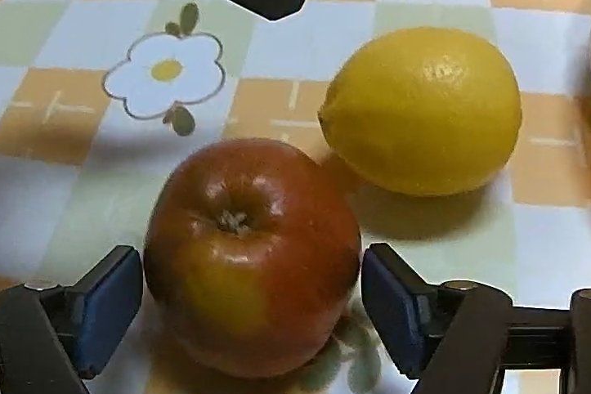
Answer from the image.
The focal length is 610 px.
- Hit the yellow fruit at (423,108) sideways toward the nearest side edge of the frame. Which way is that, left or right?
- Right.
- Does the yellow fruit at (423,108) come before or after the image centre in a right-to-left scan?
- Before.
